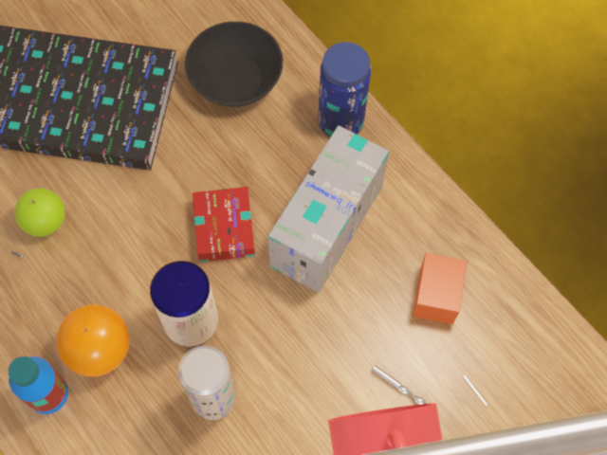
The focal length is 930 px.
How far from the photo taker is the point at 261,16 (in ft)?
4.280

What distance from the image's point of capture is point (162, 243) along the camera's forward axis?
1.169 meters

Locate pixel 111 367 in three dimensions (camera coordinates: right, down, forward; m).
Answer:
(-0.219, 0.159, 1.063)

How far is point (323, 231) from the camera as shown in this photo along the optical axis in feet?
3.500

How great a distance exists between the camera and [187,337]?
3.541 ft

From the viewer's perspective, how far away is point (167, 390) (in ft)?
3.597

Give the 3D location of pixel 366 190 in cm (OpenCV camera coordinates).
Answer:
(7.4, -4.4, 109.3)

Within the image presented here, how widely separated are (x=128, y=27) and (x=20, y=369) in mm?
529

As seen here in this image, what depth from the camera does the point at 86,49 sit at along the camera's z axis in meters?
1.249

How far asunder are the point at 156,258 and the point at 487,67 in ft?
3.677

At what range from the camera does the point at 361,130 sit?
1.235m

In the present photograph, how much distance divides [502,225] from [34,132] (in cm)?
102.4

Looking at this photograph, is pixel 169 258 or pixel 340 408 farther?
pixel 169 258

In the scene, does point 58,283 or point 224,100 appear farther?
point 224,100

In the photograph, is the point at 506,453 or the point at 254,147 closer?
the point at 506,453

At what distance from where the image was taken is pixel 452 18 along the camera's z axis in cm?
208.6

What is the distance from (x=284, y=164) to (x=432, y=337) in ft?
0.967
